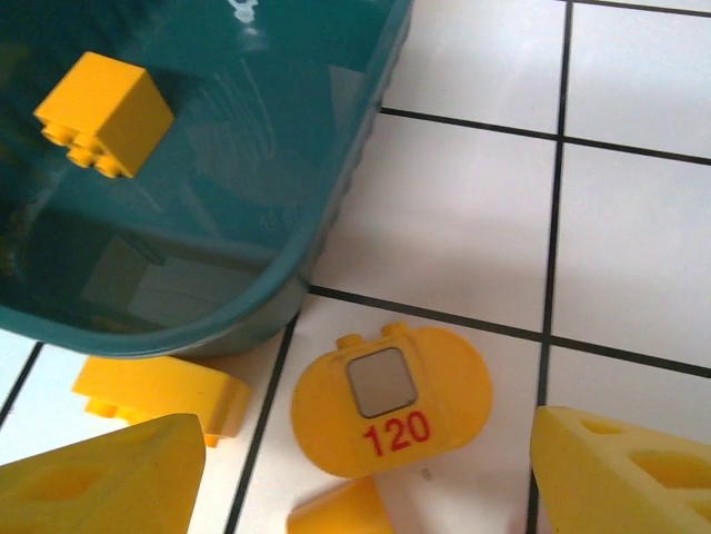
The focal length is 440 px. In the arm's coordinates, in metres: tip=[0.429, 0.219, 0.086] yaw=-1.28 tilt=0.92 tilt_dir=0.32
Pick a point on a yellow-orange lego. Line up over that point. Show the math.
Yellow-orange lego: pixel (107, 111)
Where the gripper would land: (369, 449)
Gap right in the picture ≈ -0.106 m
Gap up in the picture ≈ 0.131 m
Picture right, in the arm's axes = (cos(yaw), sin(yaw)) = (cos(-1.28), sin(-1.28)) = (0.287, -0.958)
Picture up, in the arm's axes = (-sin(yaw), cos(yaw)) = (0.958, 0.287)
Move = gap right · picture right + gap up · picture up = -0.106 · (0.287, -0.958) + 0.131 · (0.958, 0.287) = (0.095, 0.139) m
Goal = tip + move = (0.429, 0.219) + (0.095, 0.139) = (0.524, 0.358) m
Distance to move = √(0.095² + 0.139²) = 0.168 m
Lined up before the move (within 0.02 m)? 0.168 ≥ 0.02, so no
